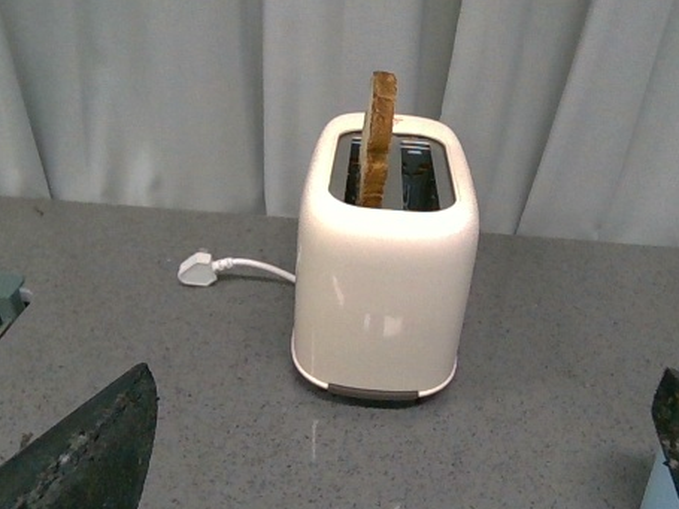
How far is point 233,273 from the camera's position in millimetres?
624

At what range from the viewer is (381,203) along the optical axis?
1.364 feet

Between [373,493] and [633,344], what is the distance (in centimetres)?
31.0

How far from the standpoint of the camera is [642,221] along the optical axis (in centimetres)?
70.3

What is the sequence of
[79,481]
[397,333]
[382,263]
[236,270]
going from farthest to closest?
[236,270]
[397,333]
[382,263]
[79,481]

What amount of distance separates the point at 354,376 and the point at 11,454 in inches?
9.97

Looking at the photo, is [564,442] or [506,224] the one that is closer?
[564,442]

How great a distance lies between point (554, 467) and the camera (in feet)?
1.408

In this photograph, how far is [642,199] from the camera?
688 mm

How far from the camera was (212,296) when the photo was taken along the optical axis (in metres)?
0.590

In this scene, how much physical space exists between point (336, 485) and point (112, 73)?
517mm

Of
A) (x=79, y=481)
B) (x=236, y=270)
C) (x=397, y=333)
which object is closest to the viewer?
(x=79, y=481)

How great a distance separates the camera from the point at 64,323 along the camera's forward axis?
0.549 meters

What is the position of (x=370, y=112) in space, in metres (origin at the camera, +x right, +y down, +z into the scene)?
(0.021, -0.095, 0.407)

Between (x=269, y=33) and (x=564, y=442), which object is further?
(x=269, y=33)

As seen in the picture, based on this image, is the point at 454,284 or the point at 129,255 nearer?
the point at 454,284

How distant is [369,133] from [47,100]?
478 mm

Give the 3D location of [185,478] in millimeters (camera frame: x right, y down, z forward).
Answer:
(-107, 155, 407)

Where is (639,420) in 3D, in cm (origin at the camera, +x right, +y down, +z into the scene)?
(24.4, 13.5, 47.4)

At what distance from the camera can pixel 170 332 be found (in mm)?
543

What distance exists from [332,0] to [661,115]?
36.8 cm

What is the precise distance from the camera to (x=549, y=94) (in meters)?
0.640

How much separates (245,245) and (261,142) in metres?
0.125
